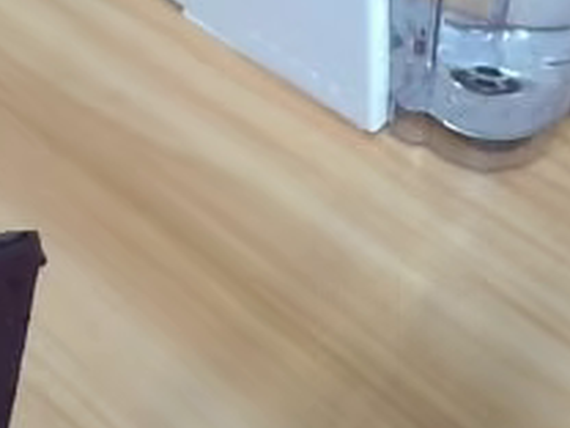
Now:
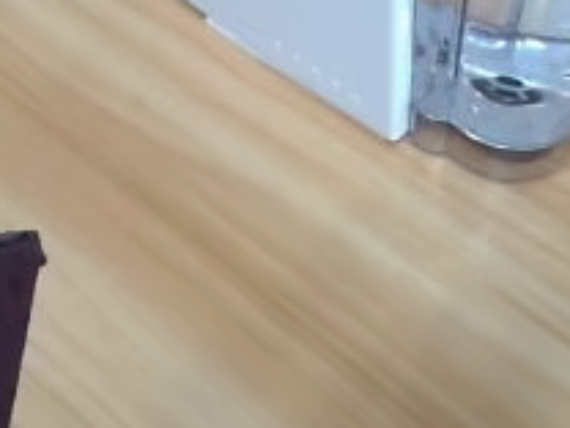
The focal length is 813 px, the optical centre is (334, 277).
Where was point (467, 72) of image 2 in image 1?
[445, 63]
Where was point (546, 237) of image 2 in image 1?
[526, 226]
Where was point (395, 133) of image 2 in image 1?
[375, 124]
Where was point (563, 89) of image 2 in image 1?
[540, 77]
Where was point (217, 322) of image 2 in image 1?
[198, 315]
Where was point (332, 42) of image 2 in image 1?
[310, 33]
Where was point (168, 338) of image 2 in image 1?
[149, 333]
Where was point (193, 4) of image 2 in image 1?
out of view
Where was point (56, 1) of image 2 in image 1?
out of view
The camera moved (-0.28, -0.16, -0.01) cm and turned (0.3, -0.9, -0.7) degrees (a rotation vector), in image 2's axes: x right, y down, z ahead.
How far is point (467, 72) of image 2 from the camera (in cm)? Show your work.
In image 1: (445, 63)
Lens distortion: small
Without the rotation = (445, 63) rotated by (-0.3, 0.9, 0.7) degrees = (460, 69)
Disparity in x = 460 - 467 = -7 px, too small to triangulate
Estimated depth: about 31.8 cm
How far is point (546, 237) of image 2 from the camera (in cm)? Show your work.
In image 1: (526, 226)
Lens distortion: small
Without the rotation = (526, 226) rotated by (-0.3, 0.9, 0.7) degrees = (540, 233)
Disparity in x = 540 - 546 = -6 px, too small to triangulate
Estimated depth: about 35.0 cm
